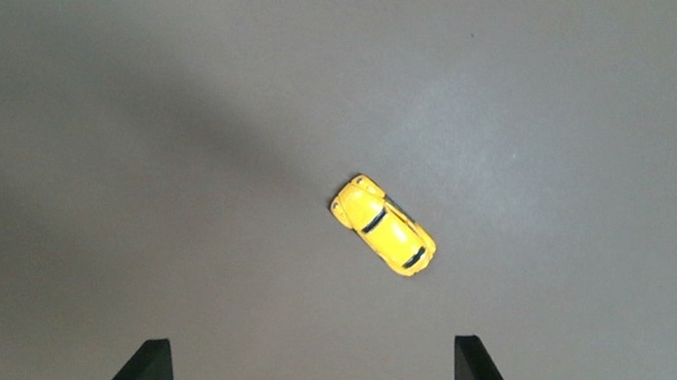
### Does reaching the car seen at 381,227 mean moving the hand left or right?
right

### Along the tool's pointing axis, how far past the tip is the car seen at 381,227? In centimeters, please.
25

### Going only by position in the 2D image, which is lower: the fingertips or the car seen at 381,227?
the fingertips

